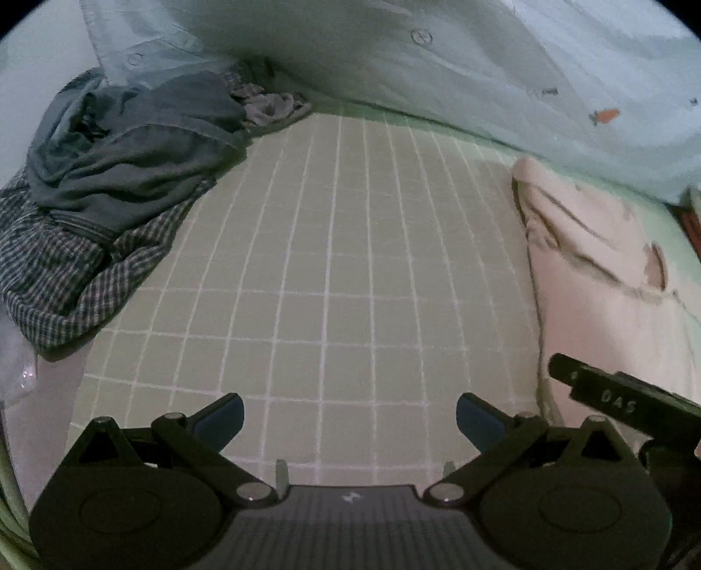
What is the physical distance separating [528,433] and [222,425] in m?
0.104

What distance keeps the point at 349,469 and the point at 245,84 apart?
588 millimetres

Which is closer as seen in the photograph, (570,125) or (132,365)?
(132,365)

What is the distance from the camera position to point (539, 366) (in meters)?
0.251

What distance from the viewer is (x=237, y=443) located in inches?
8.05

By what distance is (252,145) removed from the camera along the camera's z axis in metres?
0.414

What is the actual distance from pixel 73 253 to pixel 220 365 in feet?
0.667

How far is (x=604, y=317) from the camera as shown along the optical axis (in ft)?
0.897

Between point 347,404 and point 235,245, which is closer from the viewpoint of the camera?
point 347,404

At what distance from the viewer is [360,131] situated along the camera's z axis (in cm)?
45.2

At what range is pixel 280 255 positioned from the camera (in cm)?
29.7

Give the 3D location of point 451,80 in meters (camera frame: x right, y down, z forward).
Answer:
(0.161, -0.361, 0.383)

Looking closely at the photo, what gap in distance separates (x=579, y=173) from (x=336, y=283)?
1.896 feet

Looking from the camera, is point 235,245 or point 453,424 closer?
point 453,424

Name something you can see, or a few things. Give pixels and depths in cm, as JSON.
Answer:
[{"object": "green checked sheet", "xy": [333, 272], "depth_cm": 29.0}]

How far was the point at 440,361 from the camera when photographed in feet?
0.818

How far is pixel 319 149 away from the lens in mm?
410

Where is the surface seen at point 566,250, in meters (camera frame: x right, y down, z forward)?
(0.266, -0.079, 0.322)
